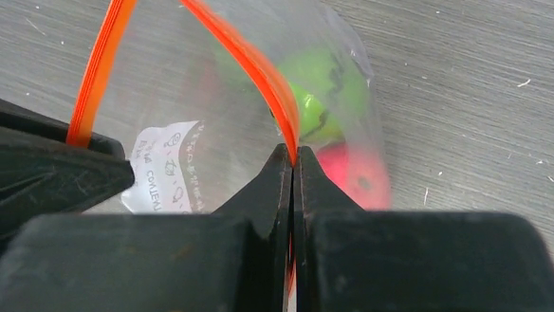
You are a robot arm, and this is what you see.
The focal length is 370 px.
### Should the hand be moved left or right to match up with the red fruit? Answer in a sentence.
For alignment with the red fruit, the direction of travel is right.

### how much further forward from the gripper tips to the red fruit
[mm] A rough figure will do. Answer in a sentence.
In the gripper's forward direction, the gap from the tips to the red fruit measures 96 mm.

